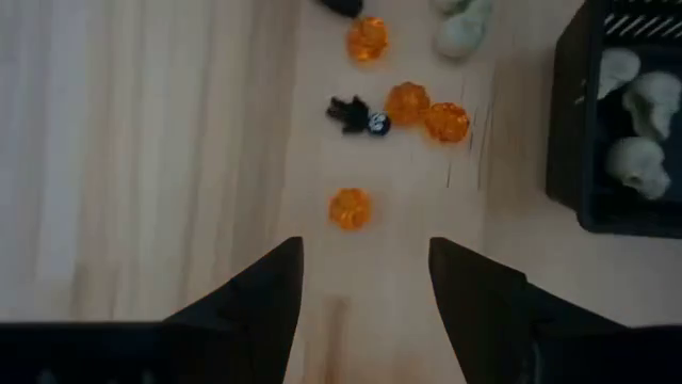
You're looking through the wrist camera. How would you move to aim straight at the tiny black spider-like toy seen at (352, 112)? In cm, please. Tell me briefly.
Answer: 0.6 cm left and 3.4 cm up, roughly.
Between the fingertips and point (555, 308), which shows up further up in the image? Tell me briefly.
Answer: The fingertips are further up in the image.
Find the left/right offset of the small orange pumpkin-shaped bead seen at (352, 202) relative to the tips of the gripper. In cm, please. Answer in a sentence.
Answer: It's 0.6 cm left.
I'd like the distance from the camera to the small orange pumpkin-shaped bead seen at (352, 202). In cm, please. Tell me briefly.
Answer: Looks like 18.2 cm.
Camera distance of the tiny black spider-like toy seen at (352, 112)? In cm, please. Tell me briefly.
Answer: About 18.3 cm.
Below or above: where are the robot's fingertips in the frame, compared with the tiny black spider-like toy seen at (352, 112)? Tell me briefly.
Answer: In the frame, the robot's fingertips are below the tiny black spider-like toy seen at (352, 112).
